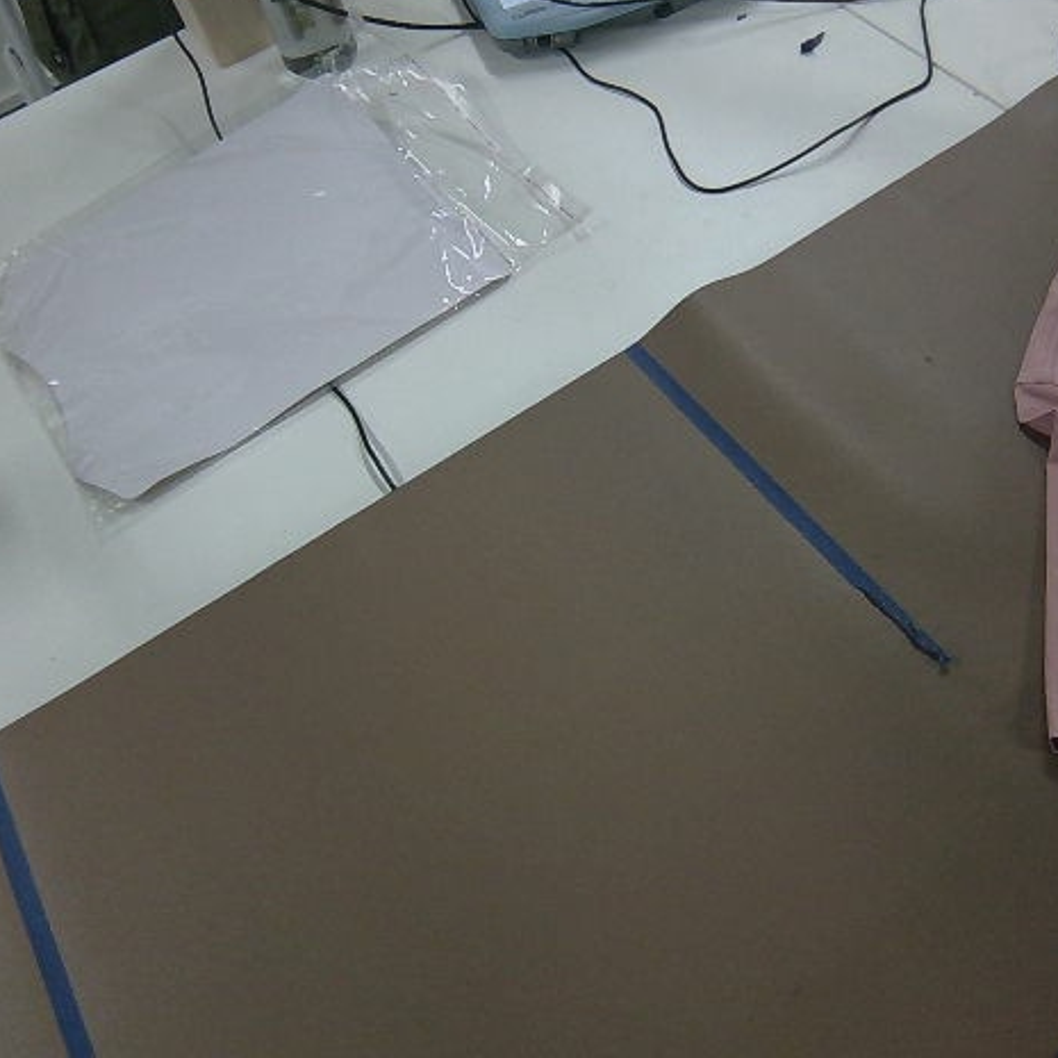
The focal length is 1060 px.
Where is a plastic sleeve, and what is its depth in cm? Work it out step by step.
Pixel: (260, 285)
Opposite edges: (35, 400), (487, 133)
Size in pixels = √((487 − 35)² + (400 − 133)²) = 525 px
Real size ≈ 41.2 cm
Distance = focal length × real size / size in pixels = 1060 × 41.2 / 525 = 83.2 cm
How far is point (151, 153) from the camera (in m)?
0.923
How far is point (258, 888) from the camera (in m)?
0.476
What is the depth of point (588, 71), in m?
0.916
